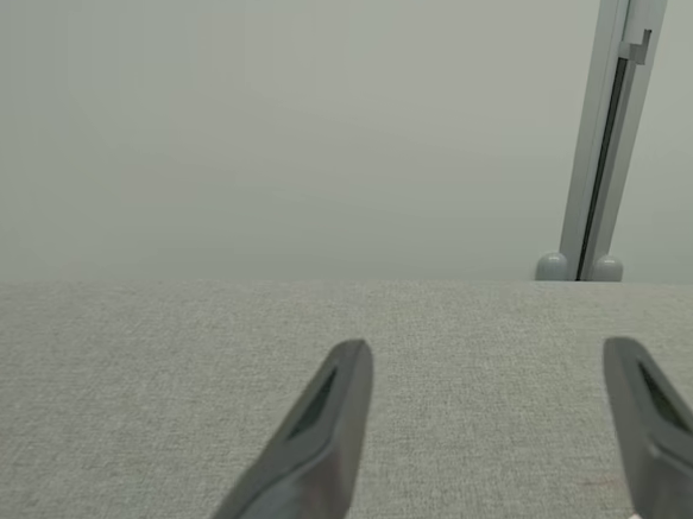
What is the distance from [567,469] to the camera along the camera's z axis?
213 millimetres

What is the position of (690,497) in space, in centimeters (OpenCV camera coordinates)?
(4.1, 2.9, 6.2)

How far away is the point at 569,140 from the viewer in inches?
25.37

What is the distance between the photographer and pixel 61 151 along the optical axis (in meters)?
0.713

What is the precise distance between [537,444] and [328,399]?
6.64 inches

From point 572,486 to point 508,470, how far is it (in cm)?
2.6

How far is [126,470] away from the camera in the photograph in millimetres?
240

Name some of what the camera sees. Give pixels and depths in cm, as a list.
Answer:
- grey post (622, 63): 61.4 cm

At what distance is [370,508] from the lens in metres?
0.209

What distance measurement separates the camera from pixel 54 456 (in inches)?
9.95

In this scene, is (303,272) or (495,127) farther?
(303,272)

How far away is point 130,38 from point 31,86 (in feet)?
0.377

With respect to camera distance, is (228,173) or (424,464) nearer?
(424,464)

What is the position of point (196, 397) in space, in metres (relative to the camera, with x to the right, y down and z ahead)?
(-0.065, 0.062, 0.280)

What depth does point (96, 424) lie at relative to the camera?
268mm

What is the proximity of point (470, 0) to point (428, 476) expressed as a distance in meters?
0.518

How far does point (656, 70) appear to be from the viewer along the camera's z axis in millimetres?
595
